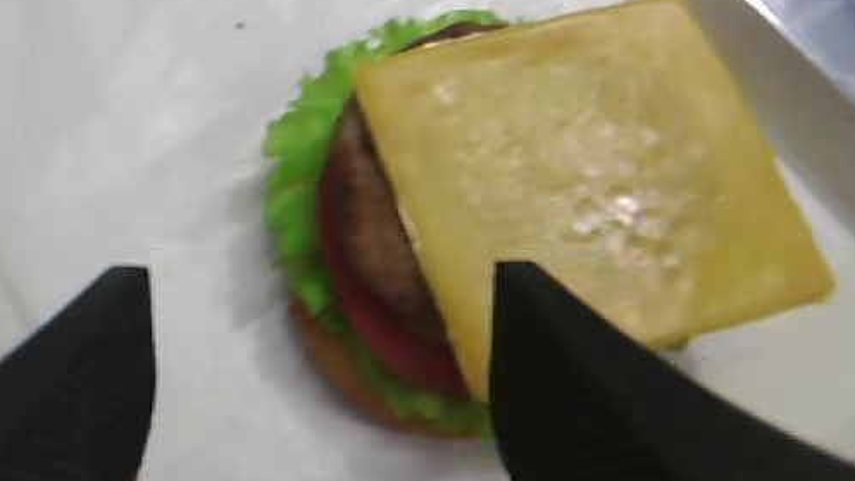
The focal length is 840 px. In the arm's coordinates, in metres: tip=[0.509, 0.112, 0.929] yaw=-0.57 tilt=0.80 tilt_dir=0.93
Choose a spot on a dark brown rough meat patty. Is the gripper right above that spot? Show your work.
Dark brown rough meat patty: pixel (373, 221)
Going straight down, the gripper lands at: (289, 405)
Offset right in the image: about 0.017 m
Offset up in the image: about 0.035 m
Image right, in the arm's axes = (cos(yaw), sin(yaw)) = (cos(-0.57), sin(-0.57)) = (0.842, -0.540)
Image up, in the arm's axes = (-sin(yaw), cos(yaw)) = (0.540, 0.842)
Move = offset right * image right + offset up * image up = 0.017 * (0.842, -0.540) + 0.035 * (0.540, 0.842) = (0.033, 0.020) m
Target = tip + move = (0.509, 0.112) + (0.033, 0.020) = (0.542, 0.132) m
Distance to move = sqrt(0.033^2 + 0.020^2) = 0.039 m
Lined up (within 0.02 m)? 0.039 >= 0.02, so no
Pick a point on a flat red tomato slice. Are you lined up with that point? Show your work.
Flat red tomato slice: pixel (368, 314)
Going straight down, the gripper lands at: (289, 405)
Offset right in the image: about 0.017 m
Offset up in the image: about 0.017 m
Image right, in the arm's axes = (cos(yaw), sin(yaw)) = (cos(-0.57), sin(-0.57)) = (0.842, -0.540)
Image up, in the arm's axes = (-sin(yaw), cos(yaw)) = (0.540, 0.842)
Move = offset right * image right + offset up * image up = 0.017 * (0.842, -0.540) + 0.017 * (0.540, 0.842) = (0.023, 0.005) m
Target = tip + move = (0.509, 0.112) + (0.023, 0.005) = (0.532, 0.117) m
Distance to move = sqrt(0.023^2 + 0.005^2) = 0.024 m
Lined up (within 0.02 m)? 0.024 >= 0.02, so no
